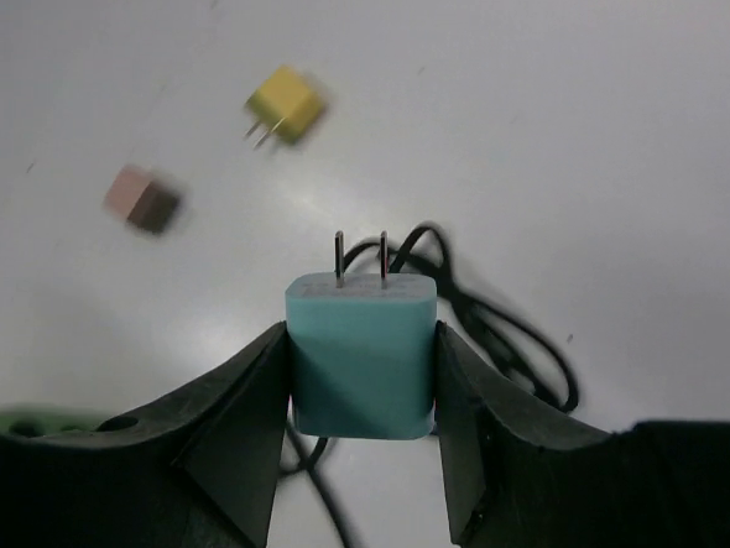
Seen from the camera, of point [662, 335] and point [27, 344] the further one is point [27, 344].
Seen from the camera, of point [657, 183] and point [187, 32] the further one is point [187, 32].
Seen from the camera, of point [507, 416] and point [564, 285] the further one is point [564, 285].
The z-distance from the camera to point [323, 538] is 34.9 cm.
The Euclidean distance from point [507, 416] to point [662, 335] measures 29.1 cm.
